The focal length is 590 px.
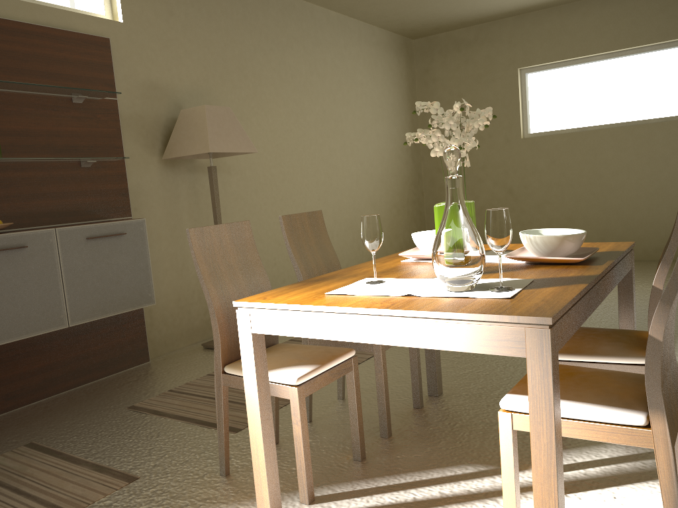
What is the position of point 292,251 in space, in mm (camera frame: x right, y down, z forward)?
(-220, -11, 2772)

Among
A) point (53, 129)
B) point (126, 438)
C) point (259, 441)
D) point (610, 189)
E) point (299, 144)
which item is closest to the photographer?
point (259, 441)

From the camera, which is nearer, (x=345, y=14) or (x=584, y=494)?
(x=584, y=494)

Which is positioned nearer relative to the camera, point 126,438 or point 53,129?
point 126,438

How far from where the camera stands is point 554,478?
1398 millimetres

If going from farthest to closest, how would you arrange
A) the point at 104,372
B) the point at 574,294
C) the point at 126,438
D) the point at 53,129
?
1. the point at 104,372
2. the point at 53,129
3. the point at 126,438
4. the point at 574,294

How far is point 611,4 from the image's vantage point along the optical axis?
6501 mm

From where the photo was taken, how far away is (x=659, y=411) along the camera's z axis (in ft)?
4.89

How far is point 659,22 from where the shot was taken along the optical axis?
20.6ft

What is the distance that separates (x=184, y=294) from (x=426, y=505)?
2954mm

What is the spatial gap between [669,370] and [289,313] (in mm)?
1087

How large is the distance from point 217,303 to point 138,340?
2.11 meters

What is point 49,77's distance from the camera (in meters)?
3.61

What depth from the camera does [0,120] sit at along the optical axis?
11.0ft

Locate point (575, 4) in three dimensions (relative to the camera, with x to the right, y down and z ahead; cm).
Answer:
(270, -284, 670)

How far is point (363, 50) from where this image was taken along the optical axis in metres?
6.78

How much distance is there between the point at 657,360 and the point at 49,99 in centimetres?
356

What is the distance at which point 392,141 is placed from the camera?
7.33 m

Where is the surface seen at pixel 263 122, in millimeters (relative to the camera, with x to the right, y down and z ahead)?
(-686, -1189, 5313)

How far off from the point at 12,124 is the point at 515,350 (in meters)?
3.23

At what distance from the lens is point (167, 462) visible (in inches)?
101

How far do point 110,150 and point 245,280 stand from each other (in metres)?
2.06

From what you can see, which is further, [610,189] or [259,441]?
[610,189]
